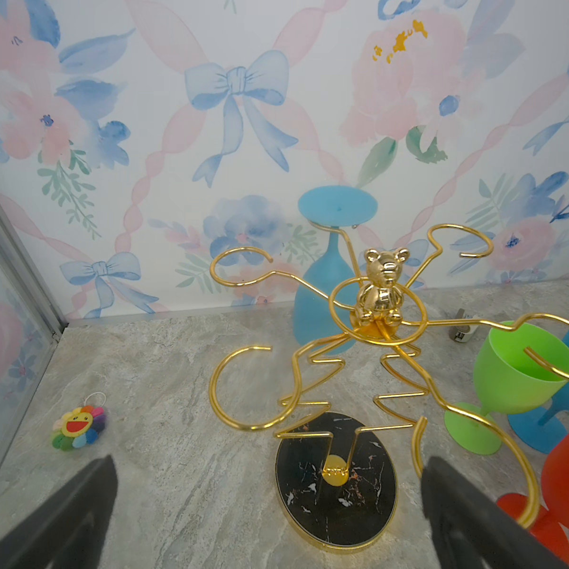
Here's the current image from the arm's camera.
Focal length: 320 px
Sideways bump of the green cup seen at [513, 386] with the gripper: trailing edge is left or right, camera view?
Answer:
left
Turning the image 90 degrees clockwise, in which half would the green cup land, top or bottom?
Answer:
bottom
